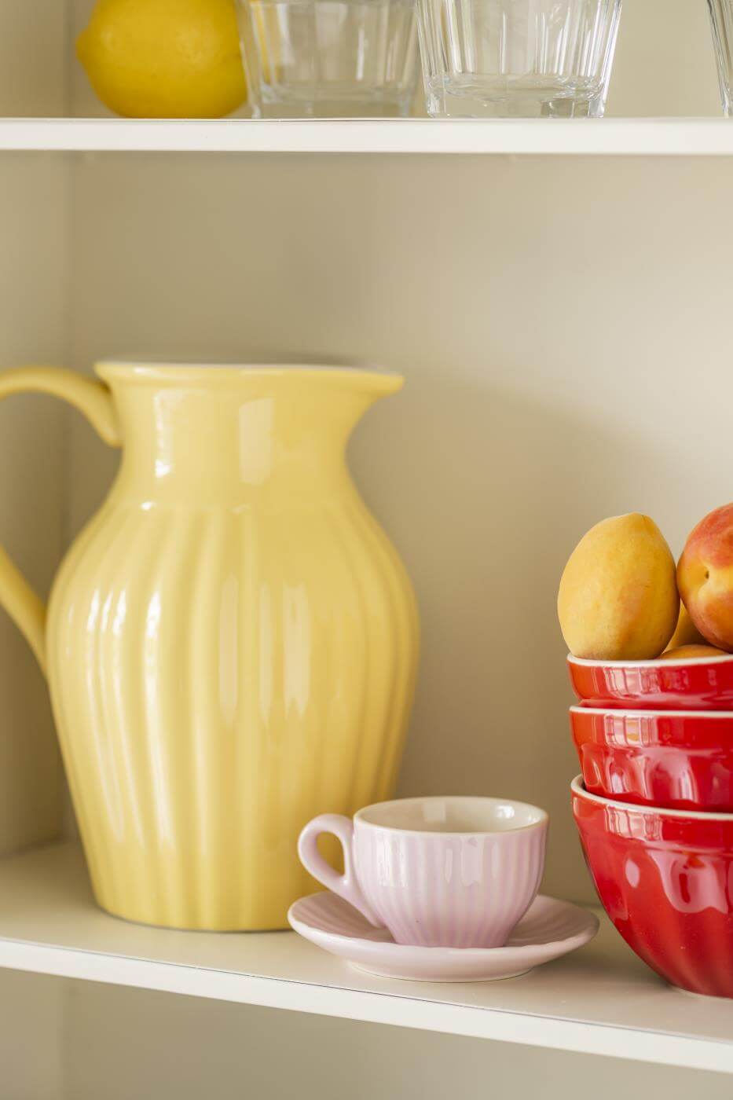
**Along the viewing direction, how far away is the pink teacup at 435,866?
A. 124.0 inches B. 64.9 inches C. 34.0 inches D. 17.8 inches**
C

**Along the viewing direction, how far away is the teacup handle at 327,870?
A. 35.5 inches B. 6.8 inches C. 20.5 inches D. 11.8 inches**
A

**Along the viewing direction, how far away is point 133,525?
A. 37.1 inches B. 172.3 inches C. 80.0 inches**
A

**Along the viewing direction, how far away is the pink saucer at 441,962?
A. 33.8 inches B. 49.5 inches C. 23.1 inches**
A

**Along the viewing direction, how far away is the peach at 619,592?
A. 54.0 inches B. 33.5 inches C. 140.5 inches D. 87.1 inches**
B

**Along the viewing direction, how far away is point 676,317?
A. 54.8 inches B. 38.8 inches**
B

